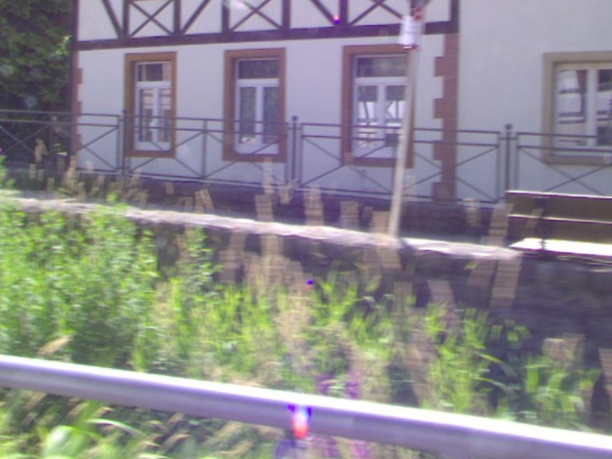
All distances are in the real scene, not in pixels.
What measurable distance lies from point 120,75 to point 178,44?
60.8 inches

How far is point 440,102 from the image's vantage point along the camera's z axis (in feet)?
43.6

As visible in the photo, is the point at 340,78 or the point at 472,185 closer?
the point at 472,185

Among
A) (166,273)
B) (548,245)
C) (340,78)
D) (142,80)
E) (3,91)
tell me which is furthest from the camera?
(3,91)

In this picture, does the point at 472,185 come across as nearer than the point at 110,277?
No

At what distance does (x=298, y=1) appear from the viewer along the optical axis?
14340mm

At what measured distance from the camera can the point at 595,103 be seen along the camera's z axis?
12.4 meters

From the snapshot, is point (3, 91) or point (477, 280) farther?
point (3, 91)

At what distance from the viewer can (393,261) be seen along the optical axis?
20.6ft

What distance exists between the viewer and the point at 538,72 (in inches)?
497

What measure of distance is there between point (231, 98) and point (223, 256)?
849 cm

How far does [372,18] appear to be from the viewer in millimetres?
13722

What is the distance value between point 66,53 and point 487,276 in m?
15.0

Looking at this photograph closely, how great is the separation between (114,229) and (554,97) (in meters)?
8.12

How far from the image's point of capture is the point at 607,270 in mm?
5551

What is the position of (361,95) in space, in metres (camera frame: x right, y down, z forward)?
(0.94, -2.16, 14.19)

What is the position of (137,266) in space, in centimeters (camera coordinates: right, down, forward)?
(-135, 28, 696)

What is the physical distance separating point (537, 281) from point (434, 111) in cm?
789

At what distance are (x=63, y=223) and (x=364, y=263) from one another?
2824 mm

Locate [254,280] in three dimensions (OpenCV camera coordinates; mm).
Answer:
(-415, 391, 7014)

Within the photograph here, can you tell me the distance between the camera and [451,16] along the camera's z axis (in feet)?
42.9

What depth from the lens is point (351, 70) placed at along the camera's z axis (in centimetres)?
1398

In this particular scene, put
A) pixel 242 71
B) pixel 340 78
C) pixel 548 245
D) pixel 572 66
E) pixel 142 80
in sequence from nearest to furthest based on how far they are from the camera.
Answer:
pixel 548 245
pixel 572 66
pixel 340 78
pixel 242 71
pixel 142 80
